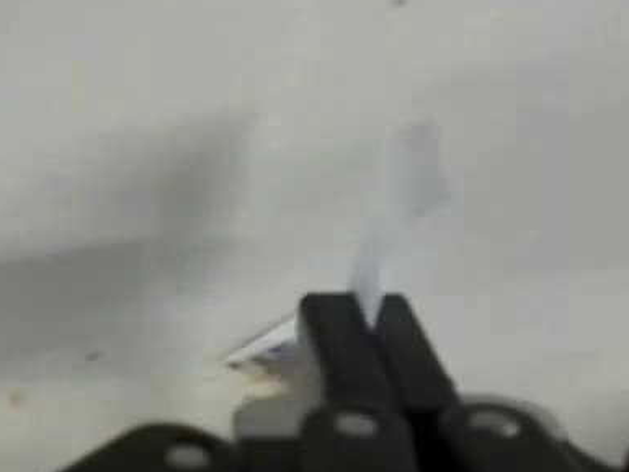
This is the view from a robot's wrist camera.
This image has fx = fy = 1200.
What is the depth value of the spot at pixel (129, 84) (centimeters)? 16.0
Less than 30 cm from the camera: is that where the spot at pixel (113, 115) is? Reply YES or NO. YES
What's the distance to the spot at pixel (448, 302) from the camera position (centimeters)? 22.0
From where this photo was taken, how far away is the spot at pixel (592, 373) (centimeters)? 25.1
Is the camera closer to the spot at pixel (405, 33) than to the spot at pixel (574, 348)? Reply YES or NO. YES
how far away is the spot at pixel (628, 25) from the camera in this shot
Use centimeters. 17.1
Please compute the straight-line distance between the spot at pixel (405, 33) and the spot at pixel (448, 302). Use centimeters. 7.0
